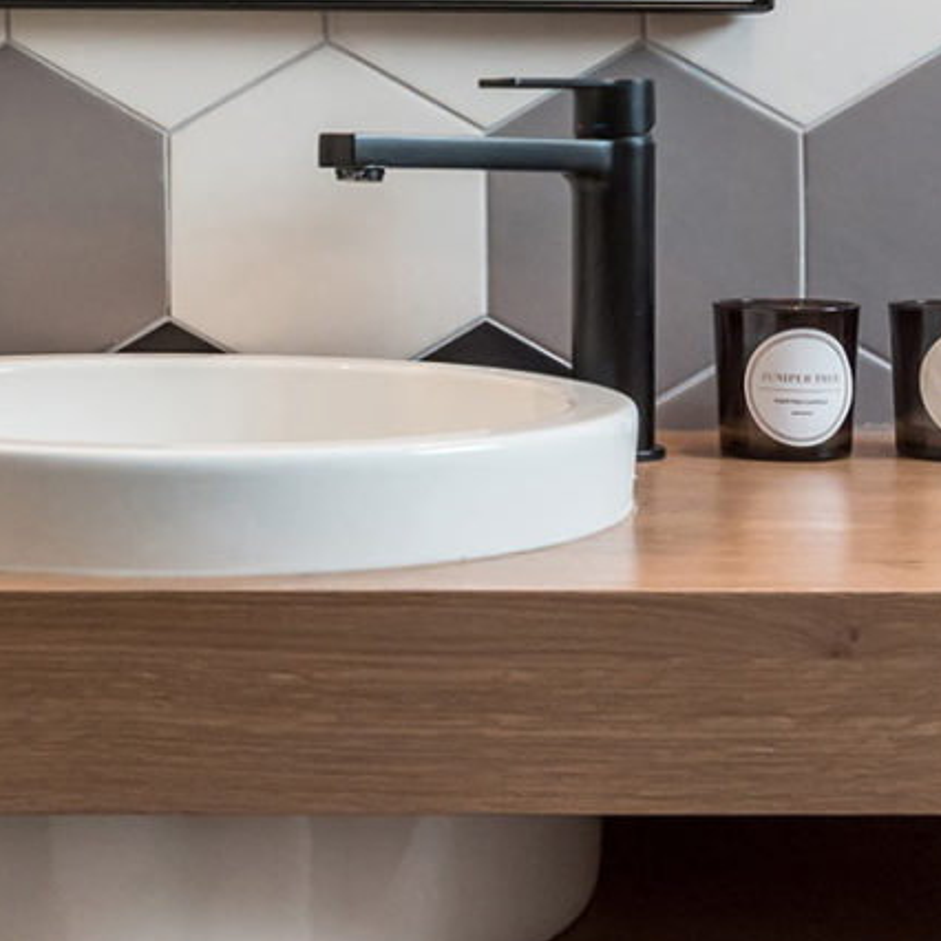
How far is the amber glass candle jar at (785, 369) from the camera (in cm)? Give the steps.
Edge pixels: (785, 297), (785, 461)
Real size ~ 10.1 cm
Size in pixels = 461 - 297 = 164 px
Focal length ~ 1830 px
Distance from the camera = focal length * real size / size in pixels = 1830 * 10.1 / 164 = 112.7 cm
